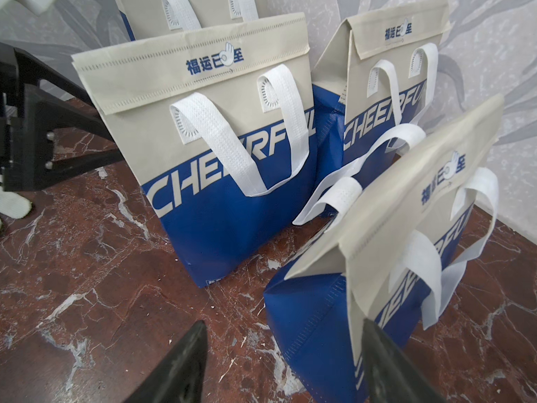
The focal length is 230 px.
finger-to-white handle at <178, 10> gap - 0.352 meters
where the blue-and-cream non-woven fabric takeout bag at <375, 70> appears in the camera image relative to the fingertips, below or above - above
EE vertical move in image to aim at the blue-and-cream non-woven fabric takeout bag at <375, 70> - up
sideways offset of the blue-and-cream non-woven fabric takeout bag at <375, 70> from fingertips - 0.100 meters to the right
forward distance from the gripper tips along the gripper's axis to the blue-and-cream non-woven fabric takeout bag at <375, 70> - 0.227 meters
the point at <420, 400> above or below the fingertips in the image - below
